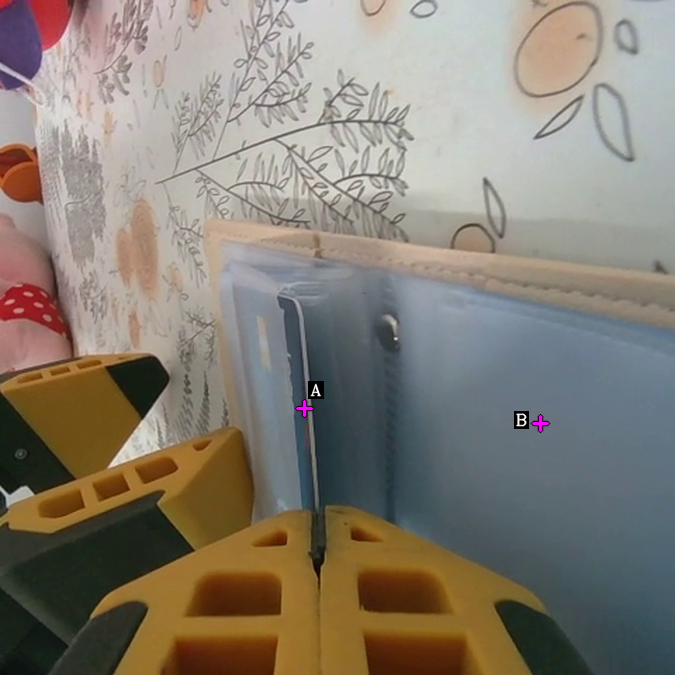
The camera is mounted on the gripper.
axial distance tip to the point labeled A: 2.0 cm.
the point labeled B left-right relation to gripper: Right.
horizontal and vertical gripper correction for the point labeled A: 0.3 cm to the left, 1.3 cm up.
